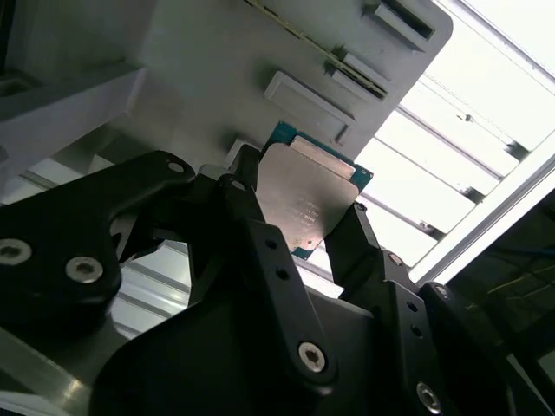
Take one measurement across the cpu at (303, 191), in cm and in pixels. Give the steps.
Real size ≈ 4.3 cm
Endpoints: (259, 158), (340, 218)
Apparent size = √((340 − 259)² + (218 − 158)²) = 101 px
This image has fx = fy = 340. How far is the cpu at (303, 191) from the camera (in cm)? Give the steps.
Depth = focal length × real size / apparent size = 340 × 4.3 / 101 = 14.5 cm
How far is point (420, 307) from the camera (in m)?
0.094
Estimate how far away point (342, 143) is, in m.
0.214
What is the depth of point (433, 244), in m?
0.273
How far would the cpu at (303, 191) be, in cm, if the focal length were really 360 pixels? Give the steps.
Depth = focal length × real size / apparent size = 360 × 4.3 / 101 = 15.3 cm
